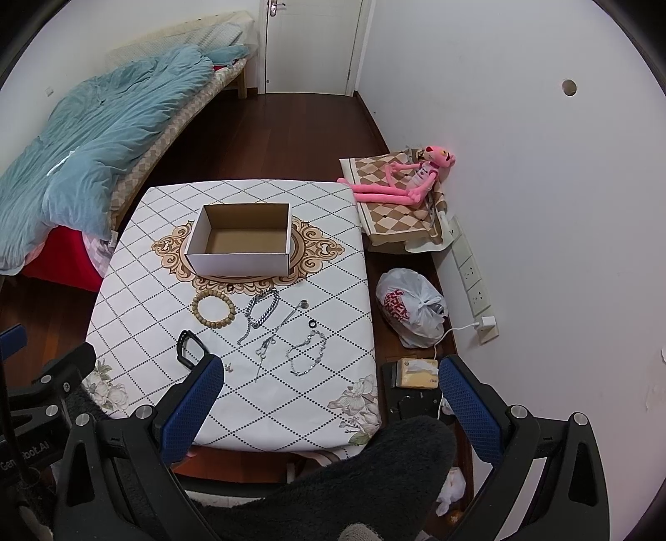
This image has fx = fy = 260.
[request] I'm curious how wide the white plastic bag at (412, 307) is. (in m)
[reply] about 0.196 metres
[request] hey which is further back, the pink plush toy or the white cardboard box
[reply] the pink plush toy
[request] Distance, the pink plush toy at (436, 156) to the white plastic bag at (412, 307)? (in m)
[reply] about 0.543 metres
